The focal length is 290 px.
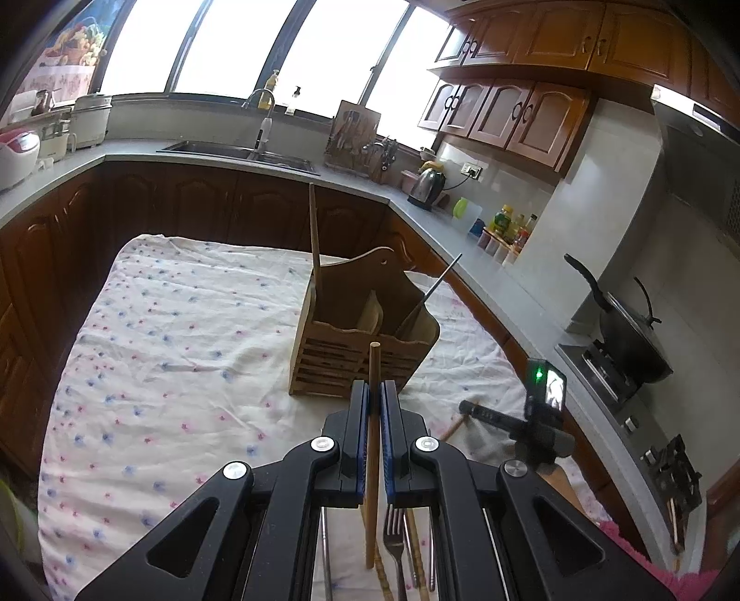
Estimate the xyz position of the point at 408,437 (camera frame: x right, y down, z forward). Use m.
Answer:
(0.011, 0.038, 0.085)

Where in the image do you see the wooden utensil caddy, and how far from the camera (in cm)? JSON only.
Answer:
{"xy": [361, 333], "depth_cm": 29.0}

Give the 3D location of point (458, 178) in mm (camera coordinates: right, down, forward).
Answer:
(553, -914, 1664)

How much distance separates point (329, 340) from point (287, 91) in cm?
175.8

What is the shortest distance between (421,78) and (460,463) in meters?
2.261

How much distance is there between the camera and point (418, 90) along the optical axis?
1.539 metres

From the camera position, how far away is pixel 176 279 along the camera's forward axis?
39.4 centimetres

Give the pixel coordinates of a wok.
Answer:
[633, 341]

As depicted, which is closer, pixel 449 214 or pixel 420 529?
pixel 420 529

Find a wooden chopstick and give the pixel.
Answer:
(373,365)

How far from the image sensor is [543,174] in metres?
0.979

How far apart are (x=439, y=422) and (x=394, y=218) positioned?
1.061 meters

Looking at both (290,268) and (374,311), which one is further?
(290,268)

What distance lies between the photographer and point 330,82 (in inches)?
53.93

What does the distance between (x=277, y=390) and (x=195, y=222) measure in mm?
1132

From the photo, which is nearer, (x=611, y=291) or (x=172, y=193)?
(x=611, y=291)

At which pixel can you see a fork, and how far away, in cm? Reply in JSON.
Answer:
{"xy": [396, 541], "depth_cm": 22.4}

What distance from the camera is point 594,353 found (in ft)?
2.094

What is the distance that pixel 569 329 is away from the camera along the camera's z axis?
80.9 centimetres

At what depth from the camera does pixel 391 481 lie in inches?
2.65

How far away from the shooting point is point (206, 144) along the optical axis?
1184 mm
